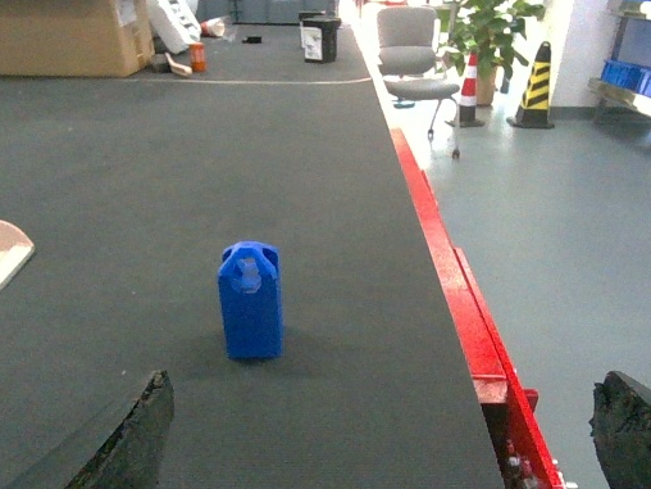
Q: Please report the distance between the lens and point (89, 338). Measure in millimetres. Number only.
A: 446
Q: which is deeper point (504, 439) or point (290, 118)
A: point (290, 118)
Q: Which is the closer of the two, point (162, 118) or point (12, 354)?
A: point (12, 354)
